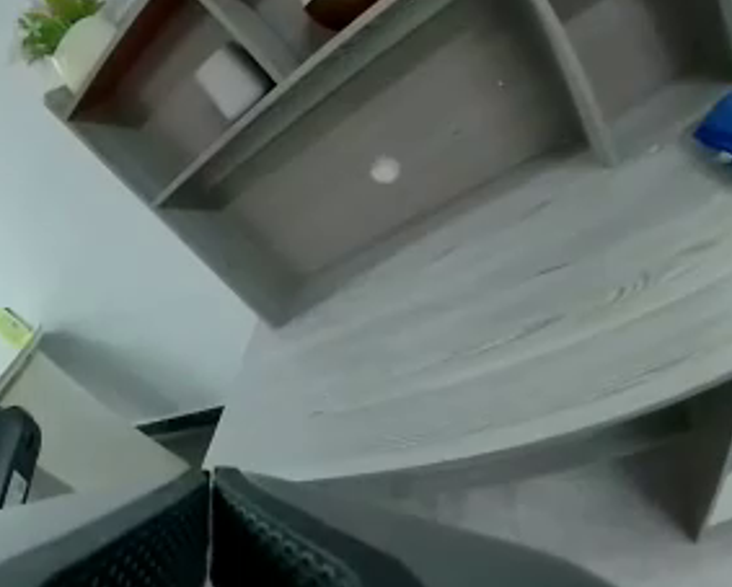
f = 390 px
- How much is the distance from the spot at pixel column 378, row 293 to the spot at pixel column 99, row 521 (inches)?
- 23.3 inches
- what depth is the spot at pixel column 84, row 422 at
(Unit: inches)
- 37.0 inches
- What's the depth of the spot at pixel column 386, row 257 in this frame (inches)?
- 28.0 inches
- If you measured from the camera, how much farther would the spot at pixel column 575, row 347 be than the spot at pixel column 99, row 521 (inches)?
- 13.1 inches
